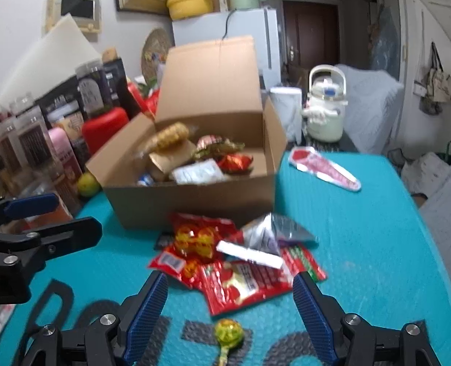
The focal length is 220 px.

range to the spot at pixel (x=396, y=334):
5 cm
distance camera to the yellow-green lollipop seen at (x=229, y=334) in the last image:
16 cm
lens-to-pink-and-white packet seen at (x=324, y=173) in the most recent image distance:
38 cm
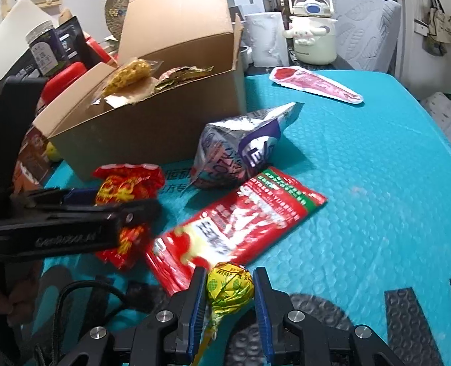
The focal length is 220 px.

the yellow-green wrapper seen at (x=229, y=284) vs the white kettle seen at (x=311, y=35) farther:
the white kettle
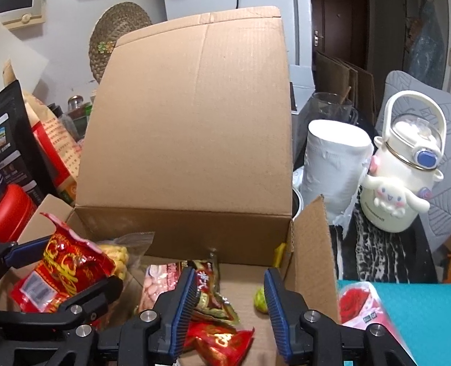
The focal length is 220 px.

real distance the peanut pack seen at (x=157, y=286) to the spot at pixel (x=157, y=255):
8 cm
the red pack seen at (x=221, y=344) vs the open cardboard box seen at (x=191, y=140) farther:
the open cardboard box
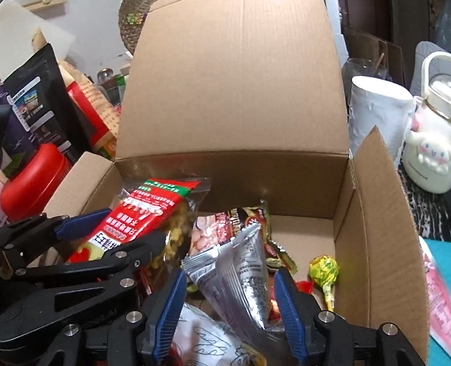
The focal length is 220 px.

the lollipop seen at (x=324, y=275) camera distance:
16 cm
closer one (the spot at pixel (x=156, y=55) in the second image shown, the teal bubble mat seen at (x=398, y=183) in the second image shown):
the teal bubble mat seen at (x=398, y=183) in the second image shown
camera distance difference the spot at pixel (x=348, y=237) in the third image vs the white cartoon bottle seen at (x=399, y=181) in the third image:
6 cm
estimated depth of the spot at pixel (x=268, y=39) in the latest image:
18 cm
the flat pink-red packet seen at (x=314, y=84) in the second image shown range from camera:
29 cm
